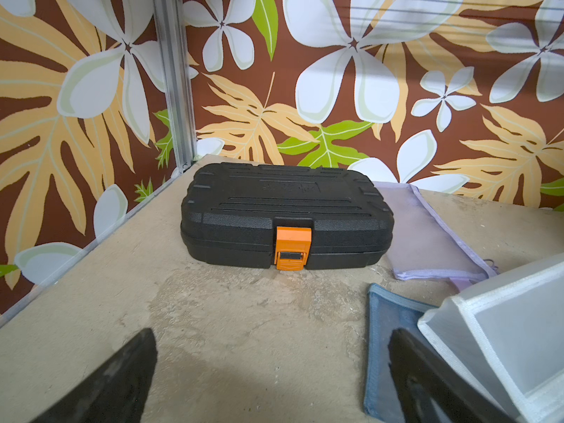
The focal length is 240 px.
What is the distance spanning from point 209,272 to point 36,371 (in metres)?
0.15

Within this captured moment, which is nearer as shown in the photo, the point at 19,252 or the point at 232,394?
the point at 232,394

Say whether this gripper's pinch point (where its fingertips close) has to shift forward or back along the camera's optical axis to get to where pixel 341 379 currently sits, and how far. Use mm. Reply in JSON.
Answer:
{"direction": "forward", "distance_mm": 96}

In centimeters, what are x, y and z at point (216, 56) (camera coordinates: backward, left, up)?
(-43.4, 12.2, 27.0)

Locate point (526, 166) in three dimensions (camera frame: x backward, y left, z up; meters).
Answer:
(-0.444, -0.442, 0.077)

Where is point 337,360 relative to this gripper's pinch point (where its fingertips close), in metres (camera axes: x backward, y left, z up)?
(-0.107, -0.050, -0.068)

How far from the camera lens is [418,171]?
1.578 feet

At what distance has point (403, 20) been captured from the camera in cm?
36.7

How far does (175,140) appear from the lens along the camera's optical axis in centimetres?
49.2

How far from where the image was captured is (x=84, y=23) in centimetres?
27.5

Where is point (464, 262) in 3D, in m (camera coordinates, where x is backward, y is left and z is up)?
(-0.299, -0.223, -0.058)

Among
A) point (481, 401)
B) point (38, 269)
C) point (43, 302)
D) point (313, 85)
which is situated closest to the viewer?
point (481, 401)

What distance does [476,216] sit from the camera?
413mm

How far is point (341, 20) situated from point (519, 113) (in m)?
0.33

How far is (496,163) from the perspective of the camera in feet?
1.48

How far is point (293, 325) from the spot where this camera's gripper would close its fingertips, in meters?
0.14

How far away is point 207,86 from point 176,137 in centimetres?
11.8

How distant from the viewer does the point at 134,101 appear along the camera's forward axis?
37.1 centimetres

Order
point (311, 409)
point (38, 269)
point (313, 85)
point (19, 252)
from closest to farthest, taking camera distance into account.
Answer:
1. point (311, 409)
2. point (19, 252)
3. point (38, 269)
4. point (313, 85)

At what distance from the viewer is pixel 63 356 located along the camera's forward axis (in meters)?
0.18

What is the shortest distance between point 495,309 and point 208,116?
51.2cm

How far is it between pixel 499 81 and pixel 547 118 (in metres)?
0.10

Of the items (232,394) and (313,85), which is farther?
(313,85)

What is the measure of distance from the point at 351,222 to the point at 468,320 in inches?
4.54

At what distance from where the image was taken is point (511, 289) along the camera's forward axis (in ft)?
0.69

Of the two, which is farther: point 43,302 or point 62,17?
point 62,17

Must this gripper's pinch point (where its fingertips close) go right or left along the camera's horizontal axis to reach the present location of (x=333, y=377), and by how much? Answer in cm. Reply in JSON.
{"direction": "right", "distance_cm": 4.4}
